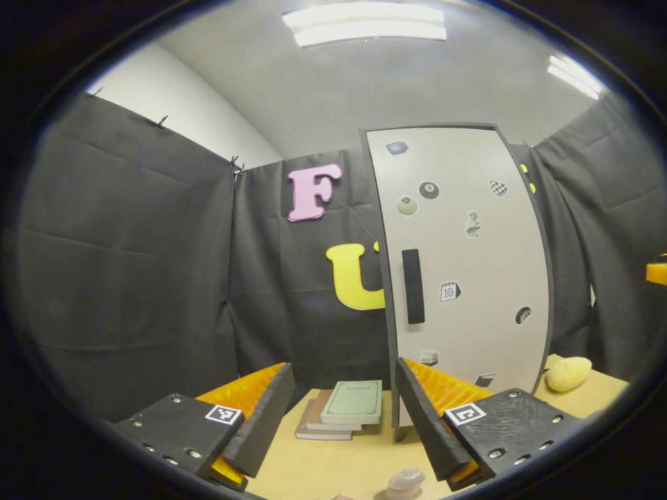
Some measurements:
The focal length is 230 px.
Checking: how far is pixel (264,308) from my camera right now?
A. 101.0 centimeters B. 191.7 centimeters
A
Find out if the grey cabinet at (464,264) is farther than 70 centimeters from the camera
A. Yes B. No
B
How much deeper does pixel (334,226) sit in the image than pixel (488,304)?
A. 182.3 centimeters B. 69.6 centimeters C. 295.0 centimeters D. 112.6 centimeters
B
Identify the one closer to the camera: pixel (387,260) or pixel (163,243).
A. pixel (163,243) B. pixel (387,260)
B
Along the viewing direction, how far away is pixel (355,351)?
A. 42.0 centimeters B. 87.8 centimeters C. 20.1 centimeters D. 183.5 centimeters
B
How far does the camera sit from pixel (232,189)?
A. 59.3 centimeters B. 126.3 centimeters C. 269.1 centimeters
B
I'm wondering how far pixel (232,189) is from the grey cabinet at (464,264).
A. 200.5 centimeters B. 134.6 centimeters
B
